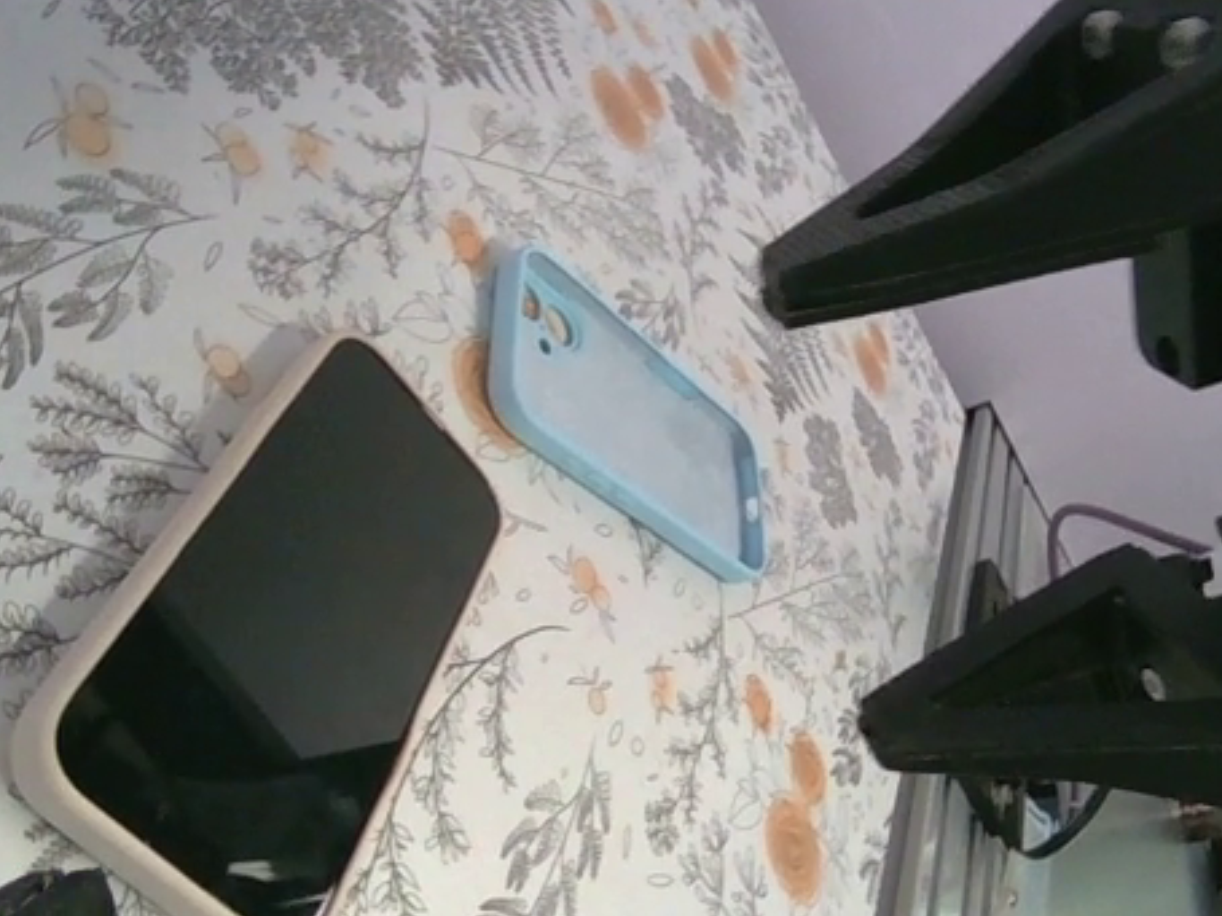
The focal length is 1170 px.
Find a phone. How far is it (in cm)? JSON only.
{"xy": [210, 748], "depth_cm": 23.0}
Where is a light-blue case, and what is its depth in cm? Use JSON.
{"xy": [605, 409], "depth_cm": 42.3}
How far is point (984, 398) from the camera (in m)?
0.91
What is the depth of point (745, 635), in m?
0.46
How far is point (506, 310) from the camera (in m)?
0.38
